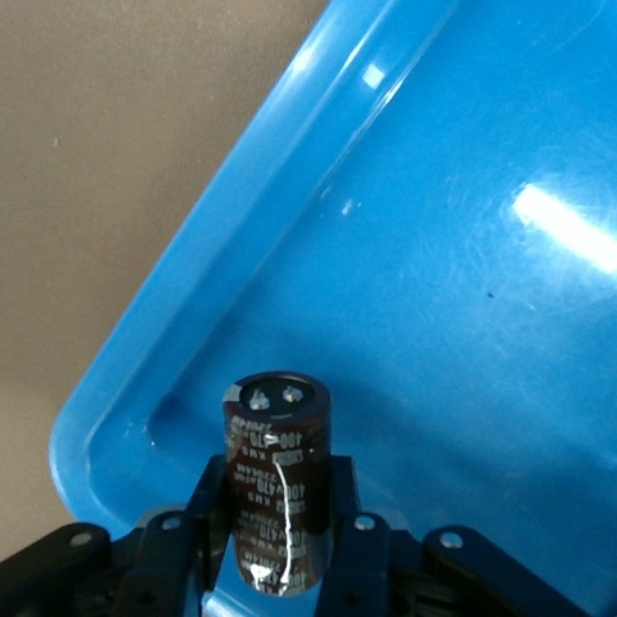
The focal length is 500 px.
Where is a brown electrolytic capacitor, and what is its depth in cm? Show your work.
Location: (275, 482)
Edges: (230, 483), (329, 483)
Span in the image = 329 - 230 = 99 px
Actual span ~ 2.8 cm
Depth = focal length * actual span / span in the image = 500 * 2.8 / 99 = 14.1 cm
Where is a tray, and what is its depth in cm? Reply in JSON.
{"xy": [513, 323], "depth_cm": 16.7}
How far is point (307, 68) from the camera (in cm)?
12.7
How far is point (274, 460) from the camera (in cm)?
13.1
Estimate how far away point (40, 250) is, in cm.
18.0
